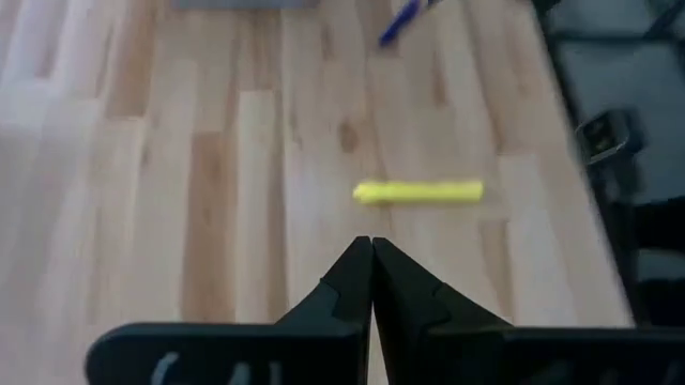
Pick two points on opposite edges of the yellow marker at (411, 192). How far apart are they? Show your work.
Physical size ≈ 12.4 cm
Opposite edges: (353, 193), (483, 191)
Size in pixels = √((483 − 353)² + (193 − 191)²) = 130 px
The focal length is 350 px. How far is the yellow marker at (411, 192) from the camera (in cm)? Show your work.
Distance = focal length × physical size ÷ size in pixels = 350 × 12.4 ÷ 130 = 33.4 cm
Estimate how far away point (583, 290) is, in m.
0.326
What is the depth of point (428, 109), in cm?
37.3
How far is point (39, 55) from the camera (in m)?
0.341
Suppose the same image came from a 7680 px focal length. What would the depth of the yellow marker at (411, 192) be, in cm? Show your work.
Distance = focal length × physical size ÷ size in pixels = 7680 × 12.4 ÷ 130 = 732.6 cm
